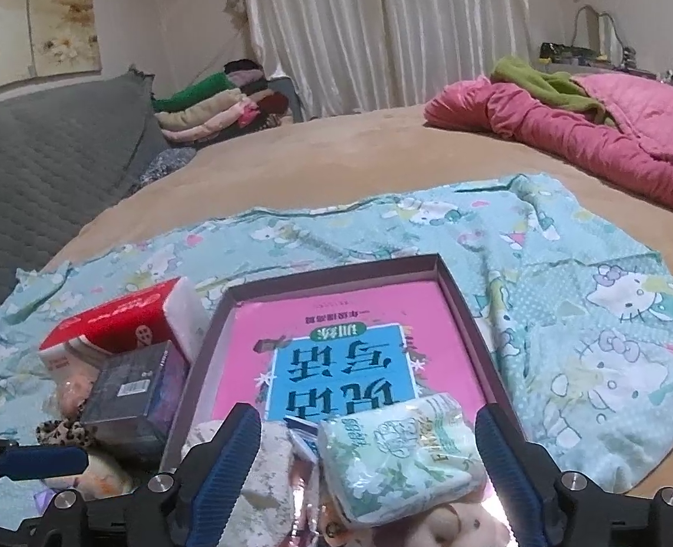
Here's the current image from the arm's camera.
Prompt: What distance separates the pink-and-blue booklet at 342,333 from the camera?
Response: 32.6 cm from the camera.

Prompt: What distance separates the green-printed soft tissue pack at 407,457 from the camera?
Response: 15.0 cm from the camera.

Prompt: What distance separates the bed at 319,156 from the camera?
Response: 98.0 cm from the camera.

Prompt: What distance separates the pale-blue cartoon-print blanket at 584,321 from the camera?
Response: 26.9 cm from the camera.

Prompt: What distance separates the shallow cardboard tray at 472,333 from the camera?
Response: 26.7 cm from the camera.

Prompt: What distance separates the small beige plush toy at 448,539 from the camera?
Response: 12.8 cm from the camera.

